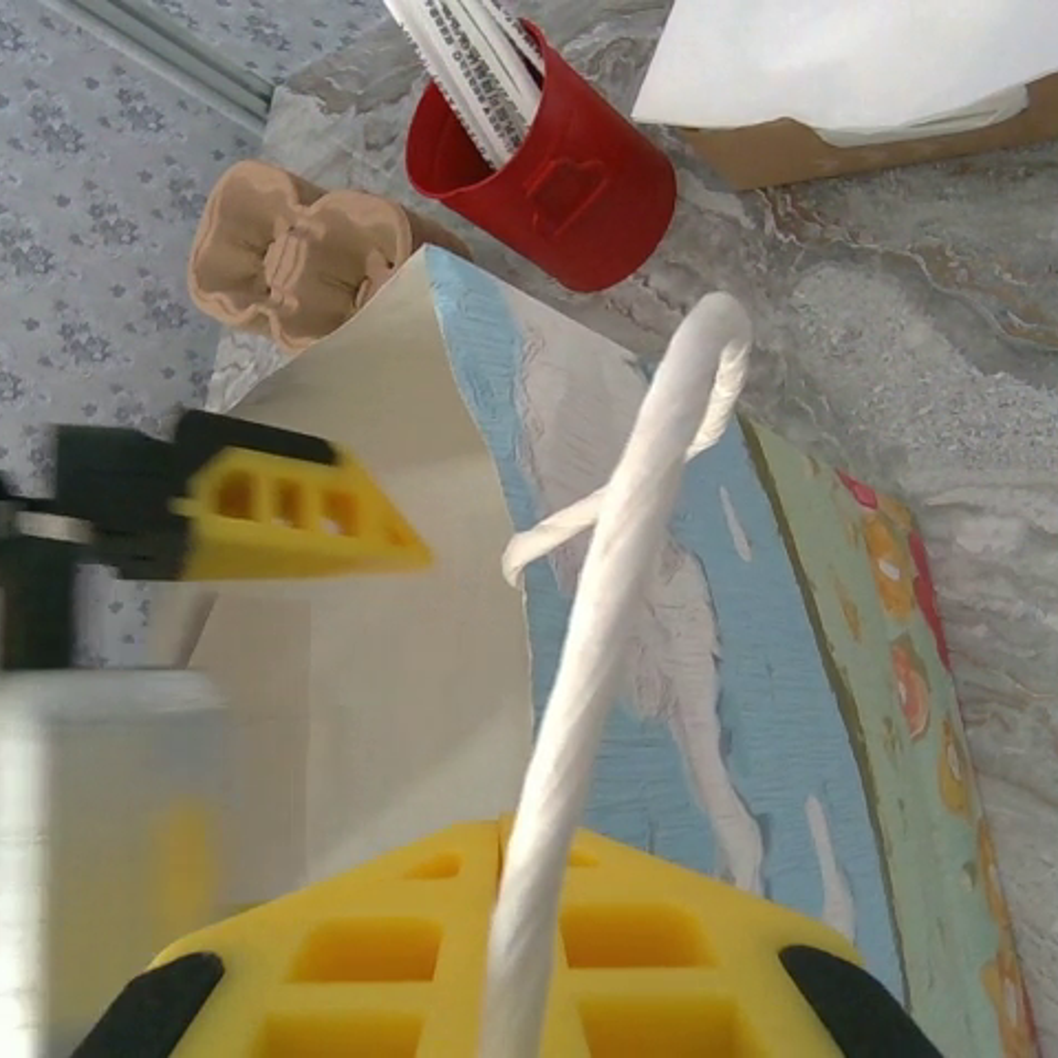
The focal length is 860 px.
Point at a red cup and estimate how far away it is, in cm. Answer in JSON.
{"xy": [583, 199], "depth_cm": 42.5}
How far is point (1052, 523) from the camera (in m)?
0.319
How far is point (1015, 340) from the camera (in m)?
0.340
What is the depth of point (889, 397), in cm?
37.0
